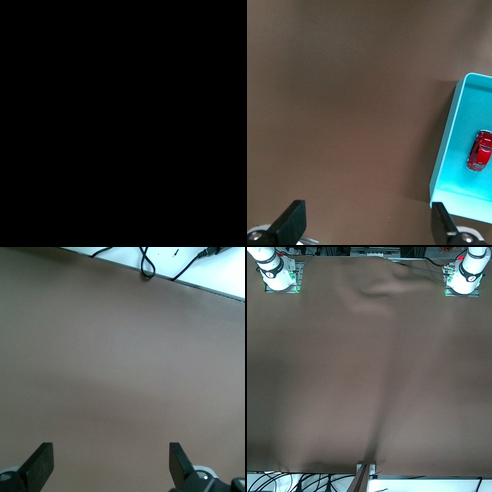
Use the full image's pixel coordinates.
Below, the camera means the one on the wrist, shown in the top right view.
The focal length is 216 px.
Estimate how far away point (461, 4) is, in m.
0.480
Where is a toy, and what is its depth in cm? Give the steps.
Position in the image: (481, 150)
Endpoints: (475, 170), (488, 131)
Apparent size = √((488 - 475)² + (170 - 131)²) = 41 px
True size ≈ 10.2 cm
Depth = focal length · true size / apparent size = 216 · 10.2 / 41 = 53.7 cm
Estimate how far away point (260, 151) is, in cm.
56.5
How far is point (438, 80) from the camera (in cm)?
51.2
